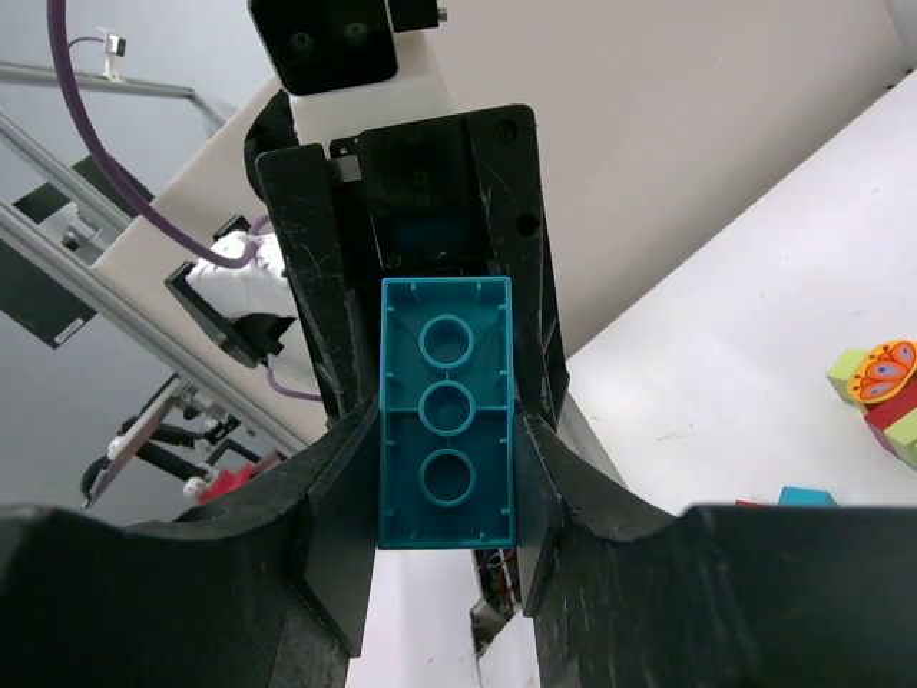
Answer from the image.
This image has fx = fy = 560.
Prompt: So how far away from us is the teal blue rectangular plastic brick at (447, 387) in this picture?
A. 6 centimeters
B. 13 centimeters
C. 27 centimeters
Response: B

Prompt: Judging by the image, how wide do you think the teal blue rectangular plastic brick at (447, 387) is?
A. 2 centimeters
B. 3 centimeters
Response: B

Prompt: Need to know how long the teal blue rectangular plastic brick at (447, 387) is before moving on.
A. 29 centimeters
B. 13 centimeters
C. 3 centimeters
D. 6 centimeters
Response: D

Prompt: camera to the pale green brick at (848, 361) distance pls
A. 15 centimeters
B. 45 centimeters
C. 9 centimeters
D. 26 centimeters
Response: B

